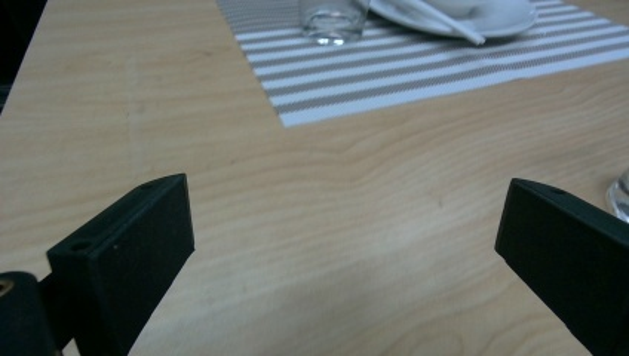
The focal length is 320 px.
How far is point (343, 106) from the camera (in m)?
0.241
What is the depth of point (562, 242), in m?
0.074
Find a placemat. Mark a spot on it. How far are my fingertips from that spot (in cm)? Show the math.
Where the fingertips would meet: pixel (342, 199), depth: about 11.4 cm
Placemat: pixel (405, 66), depth: about 28.7 cm
Forward = object depth - fingertip depth = 28.7 - 11.4 = 17.3 cm
Right of the fingertips: about 7.2 cm
Down from the fingertips: about -10.8 cm
Straight-line distance = sqrt(forward^2 + right^2 + down^2) = sqrt(17.3^2 + 7.2^2 + (-10.8)^2) = 21.6 cm
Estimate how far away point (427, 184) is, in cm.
19.1
